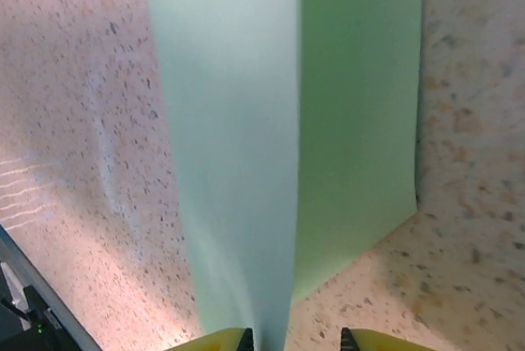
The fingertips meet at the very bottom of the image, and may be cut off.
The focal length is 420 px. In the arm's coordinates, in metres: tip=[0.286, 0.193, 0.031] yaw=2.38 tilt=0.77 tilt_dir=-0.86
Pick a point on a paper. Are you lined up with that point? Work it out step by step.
Paper: pixel (338, 42)
Spot straight below the gripper: (365, 296)
Offset right in the picture ≈ 0.000 m
Offset up in the picture ≈ 0.064 m
Picture right, in the arm's axes = (cos(yaw), sin(yaw)) = (cos(2.38), sin(2.38)) = (-0.724, 0.690)
Picture up, in the arm's axes = (-sin(yaw), cos(yaw)) = (-0.690, -0.724)
Move = offset right × picture right + offset up × picture up = 0.000 × (-0.724, 0.690) + 0.064 × (-0.690, -0.724) = (-0.044, -0.046) m
New position = tip + move = (0.286, 0.193) + (-0.044, -0.046) = (0.242, 0.147) m
Length of the move = √((-0.044)² + (-0.046)²) = 0.064 m
Lined up (within 0.02 m)? 0.064 ≥ 0.02, so no
